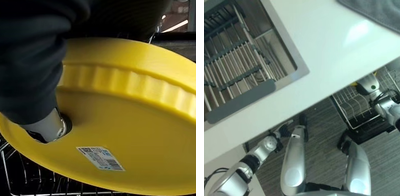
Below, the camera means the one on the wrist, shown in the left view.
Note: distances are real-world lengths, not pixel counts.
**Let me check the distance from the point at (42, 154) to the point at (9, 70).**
16.9 cm

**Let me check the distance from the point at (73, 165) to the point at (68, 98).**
13.9 cm

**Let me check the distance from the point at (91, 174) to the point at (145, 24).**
19.6 cm

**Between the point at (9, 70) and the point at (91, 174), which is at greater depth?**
the point at (91, 174)

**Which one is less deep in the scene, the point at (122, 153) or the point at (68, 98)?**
the point at (68, 98)

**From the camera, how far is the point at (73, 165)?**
20.7 cm

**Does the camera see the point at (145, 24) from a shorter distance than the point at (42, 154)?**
yes

